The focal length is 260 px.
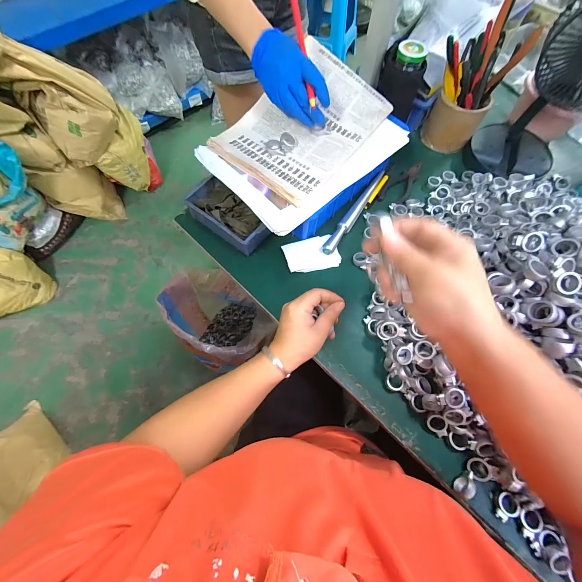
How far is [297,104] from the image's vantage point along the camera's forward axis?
0.394m

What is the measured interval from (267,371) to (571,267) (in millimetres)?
372

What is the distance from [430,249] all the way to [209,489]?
0.253 meters

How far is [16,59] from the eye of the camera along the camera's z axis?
82.9 cm

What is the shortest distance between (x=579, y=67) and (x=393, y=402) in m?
0.575

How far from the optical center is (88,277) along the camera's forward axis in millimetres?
1272

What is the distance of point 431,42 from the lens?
533 millimetres

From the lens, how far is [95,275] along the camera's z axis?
50.73 inches

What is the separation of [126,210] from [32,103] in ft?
1.608

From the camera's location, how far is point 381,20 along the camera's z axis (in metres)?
0.432

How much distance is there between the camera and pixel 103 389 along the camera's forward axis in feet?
3.381

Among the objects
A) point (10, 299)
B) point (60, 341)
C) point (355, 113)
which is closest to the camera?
point (355, 113)

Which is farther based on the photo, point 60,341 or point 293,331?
point 60,341

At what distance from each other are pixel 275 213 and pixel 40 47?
1.723 m

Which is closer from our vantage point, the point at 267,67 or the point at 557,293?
the point at 557,293

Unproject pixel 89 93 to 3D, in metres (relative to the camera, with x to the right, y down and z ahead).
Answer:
(-0.788, -0.774, 1.024)

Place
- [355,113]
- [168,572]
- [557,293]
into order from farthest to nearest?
[355,113] → [557,293] → [168,572]

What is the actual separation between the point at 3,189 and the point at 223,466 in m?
1.431

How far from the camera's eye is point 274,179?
16.11 inches

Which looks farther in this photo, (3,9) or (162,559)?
(3,9)

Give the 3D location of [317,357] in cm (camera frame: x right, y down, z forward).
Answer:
(4.1, 10.1, 40.4)

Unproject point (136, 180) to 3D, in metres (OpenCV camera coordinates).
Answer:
(-0.762, -0.544, 1.292)

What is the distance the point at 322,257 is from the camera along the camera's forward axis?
1.513ft
